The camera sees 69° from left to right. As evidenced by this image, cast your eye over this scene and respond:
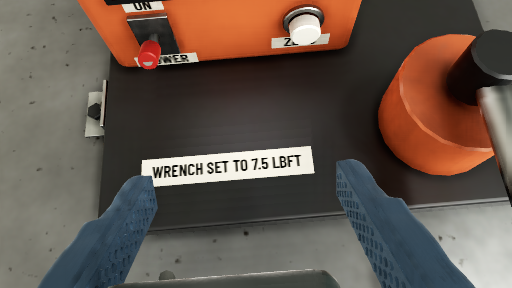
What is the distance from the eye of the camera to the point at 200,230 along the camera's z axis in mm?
261

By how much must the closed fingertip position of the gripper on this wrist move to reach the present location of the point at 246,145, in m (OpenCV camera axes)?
(-0.002, -0.017, 0.099)

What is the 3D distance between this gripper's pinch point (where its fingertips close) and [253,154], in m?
0.10

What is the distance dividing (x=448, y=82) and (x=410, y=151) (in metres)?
0.05

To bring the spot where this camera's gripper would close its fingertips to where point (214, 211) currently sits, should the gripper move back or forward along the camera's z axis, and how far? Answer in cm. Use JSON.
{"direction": "forward", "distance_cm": 8.3}

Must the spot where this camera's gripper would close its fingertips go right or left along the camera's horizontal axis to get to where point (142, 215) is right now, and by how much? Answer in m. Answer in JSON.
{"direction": "left", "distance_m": 0.040}

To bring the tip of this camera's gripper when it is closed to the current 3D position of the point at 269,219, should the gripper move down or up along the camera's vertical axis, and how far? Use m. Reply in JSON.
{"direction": "down", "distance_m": 0.032}

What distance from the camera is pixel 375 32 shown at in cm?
29.8

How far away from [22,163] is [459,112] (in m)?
0.31

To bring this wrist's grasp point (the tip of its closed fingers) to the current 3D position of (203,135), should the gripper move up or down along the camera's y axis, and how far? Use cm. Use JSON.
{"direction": "up", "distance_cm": 2.4}

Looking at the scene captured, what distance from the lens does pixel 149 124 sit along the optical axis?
27.5cm

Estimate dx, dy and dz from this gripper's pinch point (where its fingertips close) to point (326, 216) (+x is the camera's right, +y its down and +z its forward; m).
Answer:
(0.052, 0.030, 0.082)

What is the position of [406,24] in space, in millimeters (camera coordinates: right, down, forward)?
(121, -96, 300)

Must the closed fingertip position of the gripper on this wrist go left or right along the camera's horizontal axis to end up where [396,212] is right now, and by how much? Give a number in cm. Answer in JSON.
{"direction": "right", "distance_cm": 5.0}

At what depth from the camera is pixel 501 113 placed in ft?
0.61

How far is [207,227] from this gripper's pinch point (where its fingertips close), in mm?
96

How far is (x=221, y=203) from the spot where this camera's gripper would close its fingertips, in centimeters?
8.9

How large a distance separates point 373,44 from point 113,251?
0.822 ft

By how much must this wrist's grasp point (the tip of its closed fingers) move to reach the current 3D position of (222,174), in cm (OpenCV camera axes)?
(-1.9, 0.3, 9.2)

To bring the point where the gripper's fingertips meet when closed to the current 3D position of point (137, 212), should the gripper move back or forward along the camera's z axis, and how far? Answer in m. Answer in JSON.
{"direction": "back", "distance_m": 0.026}
